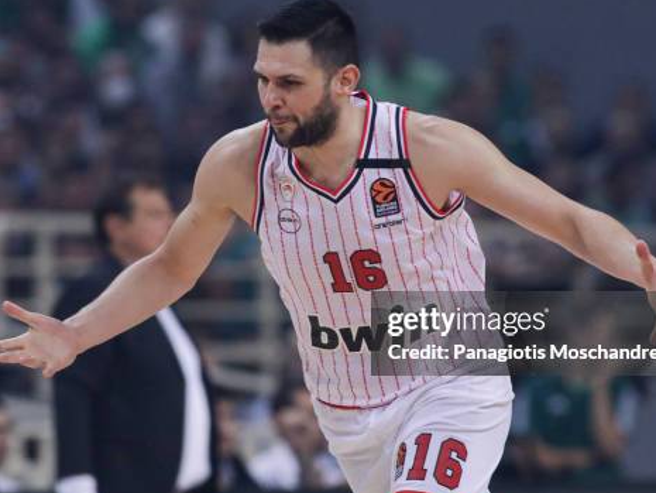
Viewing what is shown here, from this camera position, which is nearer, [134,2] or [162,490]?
[162,490]

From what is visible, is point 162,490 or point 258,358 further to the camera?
point 258,358

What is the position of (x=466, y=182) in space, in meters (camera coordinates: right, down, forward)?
(0.46, -0.21, 11.86)

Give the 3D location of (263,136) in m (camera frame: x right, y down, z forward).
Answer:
(-0.23, -0.39, 12.58)

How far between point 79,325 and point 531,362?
16.6 feet

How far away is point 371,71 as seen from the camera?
28.9 metres

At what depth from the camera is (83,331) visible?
40.8ft

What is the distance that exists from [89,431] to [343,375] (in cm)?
269

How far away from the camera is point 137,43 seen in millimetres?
28623

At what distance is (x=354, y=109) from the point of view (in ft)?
40.7

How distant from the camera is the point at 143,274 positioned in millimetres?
12807

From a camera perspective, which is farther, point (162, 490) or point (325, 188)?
point (162, 490)

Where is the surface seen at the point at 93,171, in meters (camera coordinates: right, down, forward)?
(-1.70, -0.54, 25.87)

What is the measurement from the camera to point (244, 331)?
1028 inches

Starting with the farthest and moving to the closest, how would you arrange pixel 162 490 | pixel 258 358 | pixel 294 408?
pixel 258 358
pixel 294 408
pixel 162 490

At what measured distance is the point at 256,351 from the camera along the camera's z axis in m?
25.0

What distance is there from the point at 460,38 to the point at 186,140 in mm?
6449

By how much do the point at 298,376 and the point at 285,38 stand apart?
9.00 meters

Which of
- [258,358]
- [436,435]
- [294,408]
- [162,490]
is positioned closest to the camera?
[436,435]

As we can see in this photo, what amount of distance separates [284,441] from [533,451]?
1.49m

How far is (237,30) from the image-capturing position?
29333 millimetres

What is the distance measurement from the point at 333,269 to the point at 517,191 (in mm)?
764

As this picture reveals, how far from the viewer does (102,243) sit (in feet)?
52.4
